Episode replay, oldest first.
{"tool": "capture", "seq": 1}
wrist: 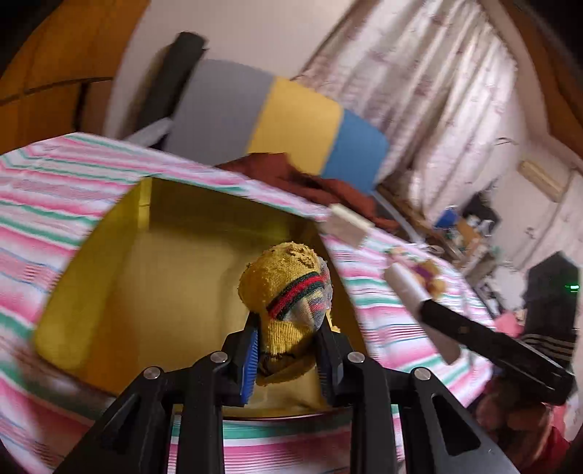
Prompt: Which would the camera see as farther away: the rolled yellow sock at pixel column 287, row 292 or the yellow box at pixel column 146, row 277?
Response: yellow box

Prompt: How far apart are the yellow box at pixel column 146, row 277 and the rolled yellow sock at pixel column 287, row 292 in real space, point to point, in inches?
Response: 7.0

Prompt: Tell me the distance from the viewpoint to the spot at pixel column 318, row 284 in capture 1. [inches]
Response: 4.1

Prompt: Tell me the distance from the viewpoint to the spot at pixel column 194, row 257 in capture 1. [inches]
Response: 10.0

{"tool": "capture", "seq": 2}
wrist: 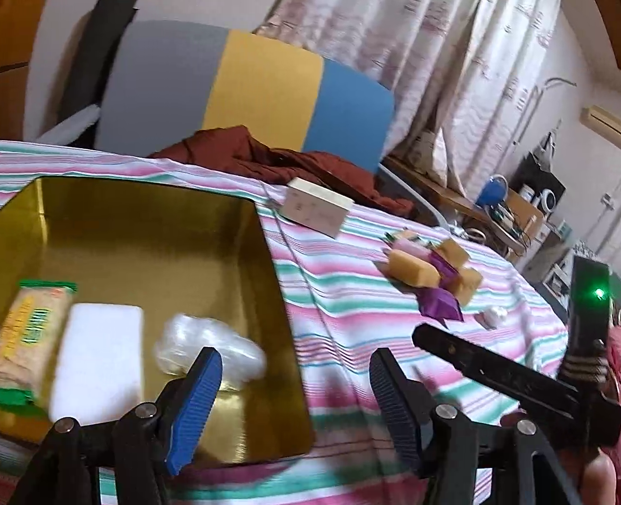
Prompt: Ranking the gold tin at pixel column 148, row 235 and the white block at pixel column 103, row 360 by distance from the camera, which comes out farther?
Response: gold tin

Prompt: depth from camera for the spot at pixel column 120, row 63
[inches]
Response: 26.8

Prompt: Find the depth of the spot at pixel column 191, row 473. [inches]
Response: 4.9

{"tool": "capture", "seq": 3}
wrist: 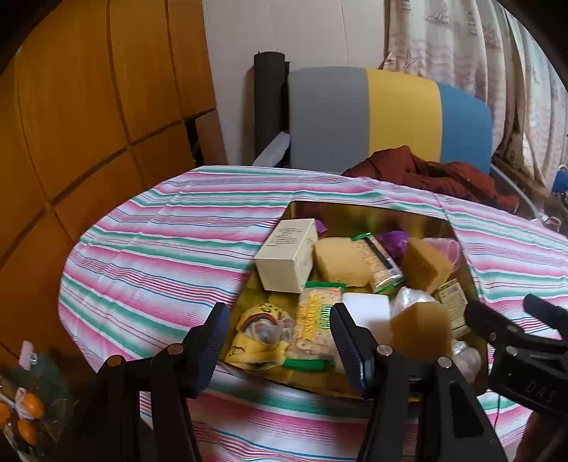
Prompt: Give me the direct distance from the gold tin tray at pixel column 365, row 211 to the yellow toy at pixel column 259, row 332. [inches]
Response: 9.7

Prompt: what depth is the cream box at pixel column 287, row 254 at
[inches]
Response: 9.2

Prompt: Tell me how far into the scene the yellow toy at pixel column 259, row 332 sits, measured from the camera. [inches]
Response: 7.3

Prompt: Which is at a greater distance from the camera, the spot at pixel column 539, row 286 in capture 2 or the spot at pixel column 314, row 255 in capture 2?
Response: spot at pixel column 539, row 286 in capture 2

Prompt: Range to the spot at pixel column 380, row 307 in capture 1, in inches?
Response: 13.2

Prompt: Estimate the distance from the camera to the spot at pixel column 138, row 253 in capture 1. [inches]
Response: 8.5

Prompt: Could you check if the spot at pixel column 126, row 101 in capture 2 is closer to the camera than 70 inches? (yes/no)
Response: yes

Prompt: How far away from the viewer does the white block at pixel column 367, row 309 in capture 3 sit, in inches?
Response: 8.6

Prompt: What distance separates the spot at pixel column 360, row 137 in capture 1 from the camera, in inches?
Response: 40.7

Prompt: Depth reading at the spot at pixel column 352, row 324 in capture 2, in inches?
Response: 11.9

